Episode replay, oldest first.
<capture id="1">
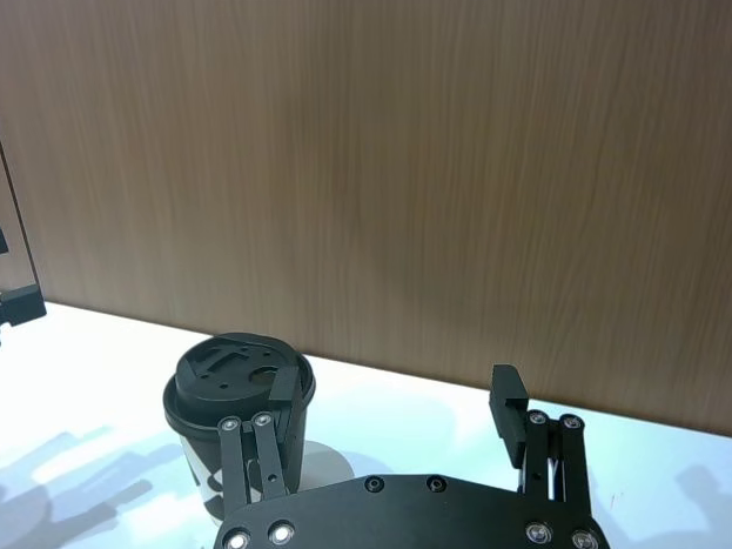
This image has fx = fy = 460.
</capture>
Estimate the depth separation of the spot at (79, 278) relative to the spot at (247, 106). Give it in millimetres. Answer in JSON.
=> {"result_mm": 160}
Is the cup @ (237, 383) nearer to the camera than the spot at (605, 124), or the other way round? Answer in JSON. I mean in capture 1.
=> {"result": "cup @ (237, 383)"}
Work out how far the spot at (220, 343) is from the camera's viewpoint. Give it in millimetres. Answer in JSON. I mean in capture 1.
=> {"result_mm": 303}
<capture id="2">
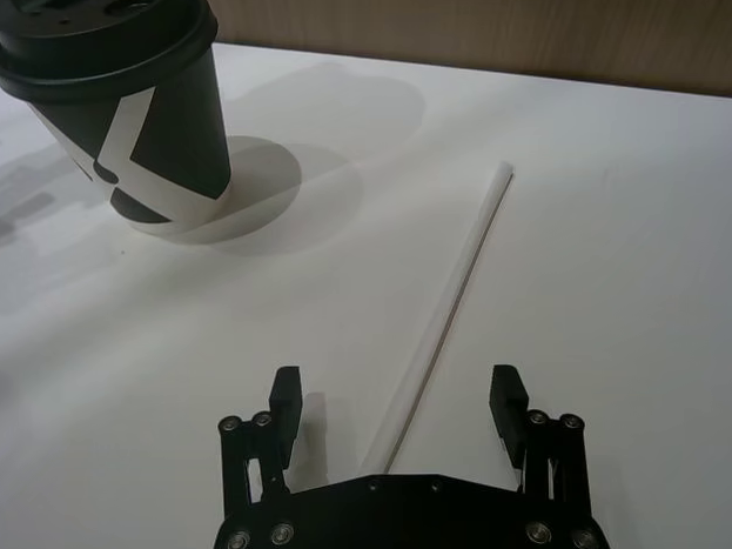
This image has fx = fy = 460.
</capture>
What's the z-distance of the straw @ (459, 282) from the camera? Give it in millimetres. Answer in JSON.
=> {"result_mm": 225}
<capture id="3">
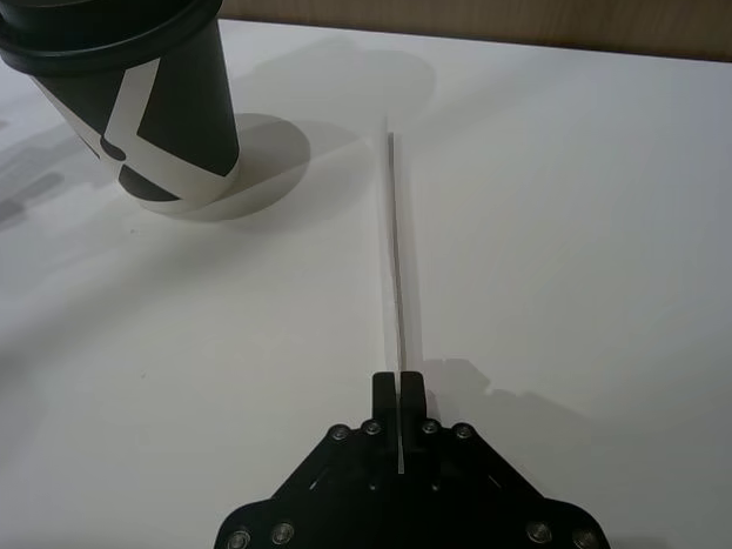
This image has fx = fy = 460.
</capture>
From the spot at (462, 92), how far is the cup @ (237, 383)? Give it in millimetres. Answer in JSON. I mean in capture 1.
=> {"result_mm": 265}
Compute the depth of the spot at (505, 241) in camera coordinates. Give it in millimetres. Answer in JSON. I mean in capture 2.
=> {"result_mm": 241}
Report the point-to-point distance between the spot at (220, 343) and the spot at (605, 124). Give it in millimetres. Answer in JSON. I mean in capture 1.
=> {"result_mm": 309}
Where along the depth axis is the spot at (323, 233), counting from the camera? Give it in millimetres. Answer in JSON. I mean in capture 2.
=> {"result_mm": 247}
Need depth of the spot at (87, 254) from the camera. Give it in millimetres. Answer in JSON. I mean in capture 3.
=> {"result_mm": 232}
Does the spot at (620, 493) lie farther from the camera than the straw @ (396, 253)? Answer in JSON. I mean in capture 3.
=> {"result": false}
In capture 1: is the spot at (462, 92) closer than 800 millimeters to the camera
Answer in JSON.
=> {"result": true}
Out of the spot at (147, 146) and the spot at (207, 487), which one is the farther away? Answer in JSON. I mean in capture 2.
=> {"result": "spot at (147, 146)"}
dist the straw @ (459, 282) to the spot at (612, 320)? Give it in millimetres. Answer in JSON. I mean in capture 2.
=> {"result_mm": 71}
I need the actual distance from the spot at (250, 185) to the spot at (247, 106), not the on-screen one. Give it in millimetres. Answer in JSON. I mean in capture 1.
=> {"result_mm": 72}
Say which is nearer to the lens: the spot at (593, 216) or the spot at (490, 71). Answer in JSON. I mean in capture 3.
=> {"result": "spot at (593, 216)"}
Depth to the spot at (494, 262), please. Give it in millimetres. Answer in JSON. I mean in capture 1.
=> {"result_mm": 393}
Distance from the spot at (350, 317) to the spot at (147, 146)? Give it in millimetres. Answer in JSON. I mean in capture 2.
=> {"result_mm": 116}
